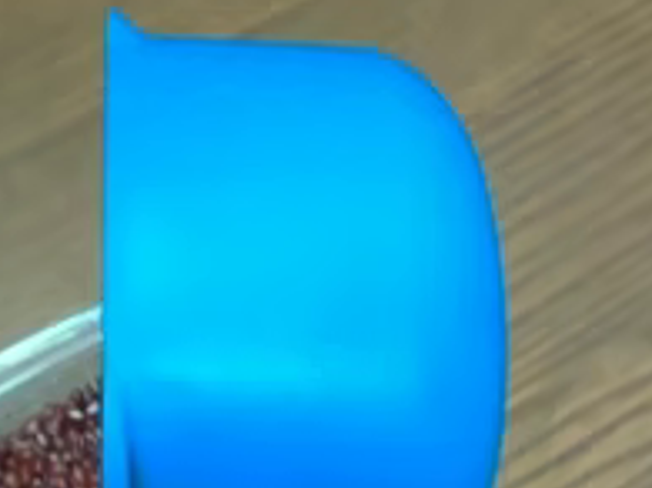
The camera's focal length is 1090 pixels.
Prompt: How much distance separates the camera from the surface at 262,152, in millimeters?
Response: 104 millimeters

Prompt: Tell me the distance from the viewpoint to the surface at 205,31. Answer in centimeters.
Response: 48.9 centimeters

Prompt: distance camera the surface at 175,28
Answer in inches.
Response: 19.2 inches

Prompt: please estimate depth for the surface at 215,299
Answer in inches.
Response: 3.7 inches

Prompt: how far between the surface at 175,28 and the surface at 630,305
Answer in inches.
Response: 8.9 inches

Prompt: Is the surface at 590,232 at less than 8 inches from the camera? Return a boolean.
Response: False

